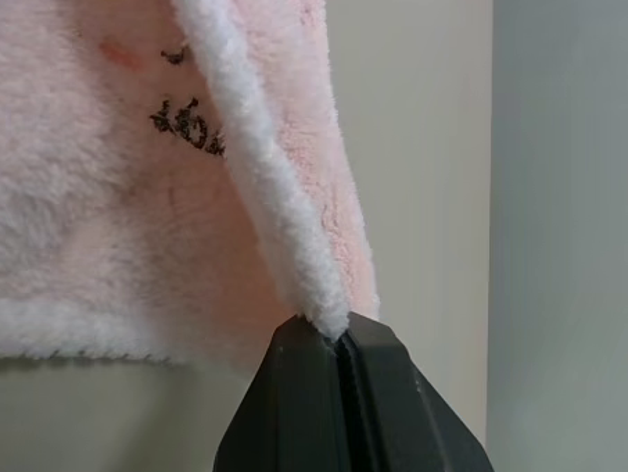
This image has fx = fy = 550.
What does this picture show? It shows a close-up of a soft pink cloth with a white edge and some dark stitched marks, its corner held between the dark jaws of a gripper.
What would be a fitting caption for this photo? A black gripper pinches the corner of a fluffy pink cloth.
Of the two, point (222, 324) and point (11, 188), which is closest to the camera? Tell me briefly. Point (11, 188) is in front.
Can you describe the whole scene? A fluffy pink cloth with a pale border and dark stitching fills the upper left, and its corner is caught between black gripper jaws at the bottom. Behind it is a plain, pale beige surface, with a smooth grey-blue area along the right side.
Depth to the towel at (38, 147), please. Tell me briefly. The depth is 7.8 cm.
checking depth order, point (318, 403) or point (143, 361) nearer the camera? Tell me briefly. The nearer one is point (318, 403).
